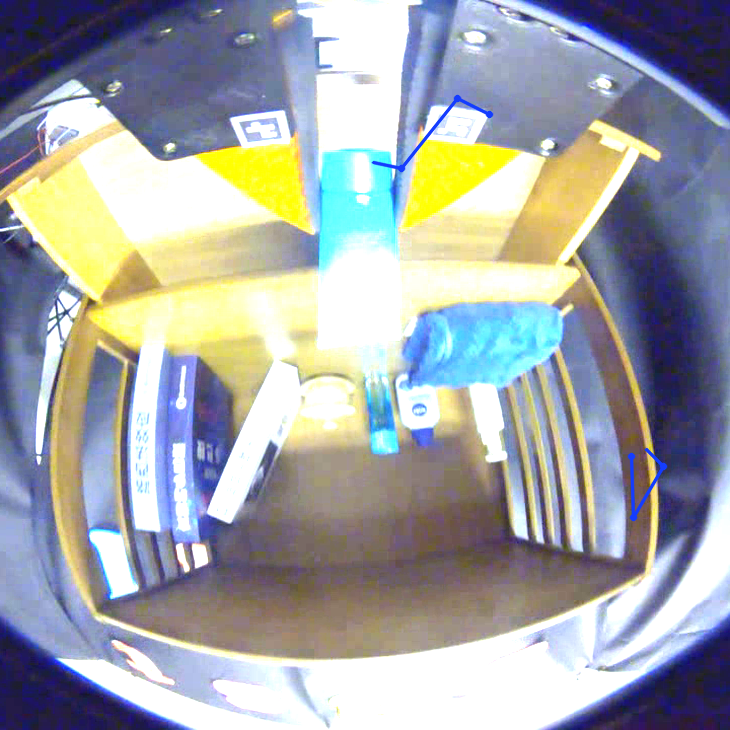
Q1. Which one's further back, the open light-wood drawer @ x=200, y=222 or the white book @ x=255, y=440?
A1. the white book

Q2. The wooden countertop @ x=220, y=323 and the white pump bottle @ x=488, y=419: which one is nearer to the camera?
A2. the wooden countertop

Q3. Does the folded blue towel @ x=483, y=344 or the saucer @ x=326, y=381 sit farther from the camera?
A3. the saucer

